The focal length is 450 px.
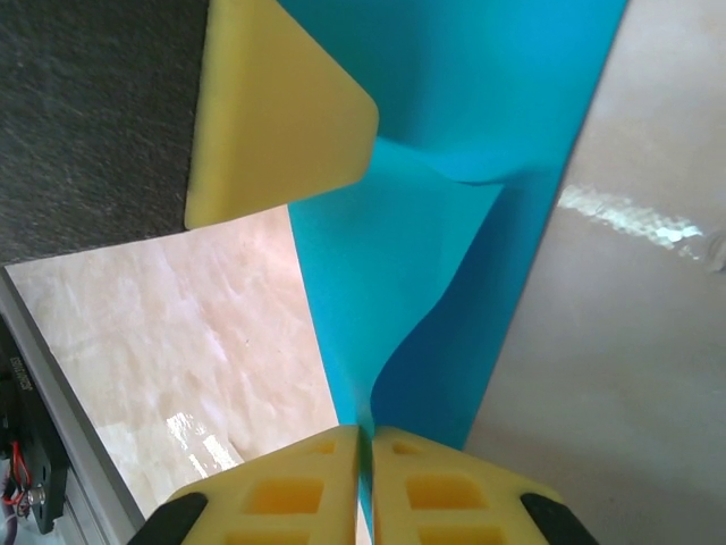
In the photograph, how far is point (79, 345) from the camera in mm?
254

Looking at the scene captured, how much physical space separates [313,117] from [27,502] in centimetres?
37.6

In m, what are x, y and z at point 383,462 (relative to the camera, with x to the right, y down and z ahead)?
(0.003, 0.030, 0.073)

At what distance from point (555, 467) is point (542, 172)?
5.4 centimetres

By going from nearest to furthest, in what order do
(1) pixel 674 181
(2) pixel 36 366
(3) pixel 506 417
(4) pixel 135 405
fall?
(1) pixel 674 181, (3) pixel 506 417, (4) pixel 135 405, (2) pixel 36 366

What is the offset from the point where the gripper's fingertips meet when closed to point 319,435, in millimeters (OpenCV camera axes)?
(-9, -6, -10)

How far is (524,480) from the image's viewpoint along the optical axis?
0.067m

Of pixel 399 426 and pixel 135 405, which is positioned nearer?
pixel 399 426

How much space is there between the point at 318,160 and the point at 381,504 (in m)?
0.055

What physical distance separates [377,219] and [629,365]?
58 millimetres

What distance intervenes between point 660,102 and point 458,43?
3.8 cm

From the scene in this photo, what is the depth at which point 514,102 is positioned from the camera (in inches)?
3.19

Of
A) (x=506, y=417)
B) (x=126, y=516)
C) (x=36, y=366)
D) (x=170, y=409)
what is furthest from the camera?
(x=36, y=366)

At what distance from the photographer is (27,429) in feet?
1.001

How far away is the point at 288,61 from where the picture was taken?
63mm

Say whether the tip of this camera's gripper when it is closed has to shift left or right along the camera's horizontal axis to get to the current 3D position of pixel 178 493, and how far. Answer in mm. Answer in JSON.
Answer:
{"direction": "left", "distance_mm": 28}

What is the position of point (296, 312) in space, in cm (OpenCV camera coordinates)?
(-1.9, 1.0, 12.8)

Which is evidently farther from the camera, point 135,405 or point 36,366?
point 36,366

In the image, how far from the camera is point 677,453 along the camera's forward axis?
7.0 centimetres

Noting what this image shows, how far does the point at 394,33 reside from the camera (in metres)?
0.096

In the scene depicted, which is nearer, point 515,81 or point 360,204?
point 515,81

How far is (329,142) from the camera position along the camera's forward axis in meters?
0.078

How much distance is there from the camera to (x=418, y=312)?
0.098 meters

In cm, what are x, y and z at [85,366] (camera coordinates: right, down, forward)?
(-15.7, 5.0, 25.0)

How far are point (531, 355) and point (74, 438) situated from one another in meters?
0.303

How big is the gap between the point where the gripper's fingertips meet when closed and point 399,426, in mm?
10

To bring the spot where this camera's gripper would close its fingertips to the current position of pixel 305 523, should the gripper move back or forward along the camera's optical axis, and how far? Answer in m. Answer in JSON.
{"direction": "back", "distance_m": 0.036}
